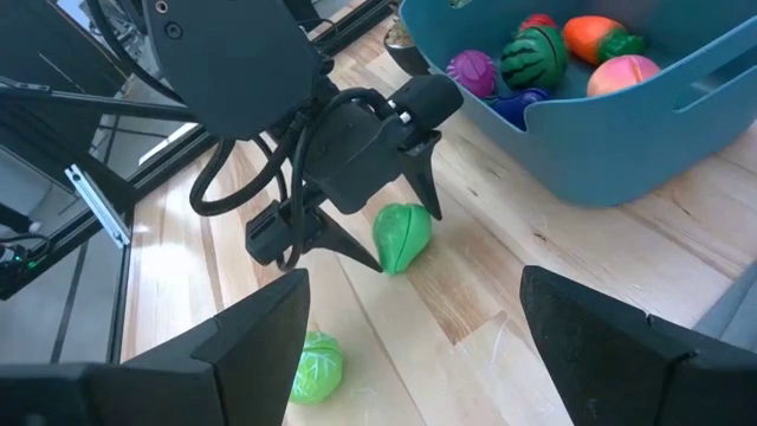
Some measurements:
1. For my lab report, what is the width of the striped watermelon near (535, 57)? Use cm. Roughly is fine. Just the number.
6
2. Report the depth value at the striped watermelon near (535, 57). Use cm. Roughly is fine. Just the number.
35
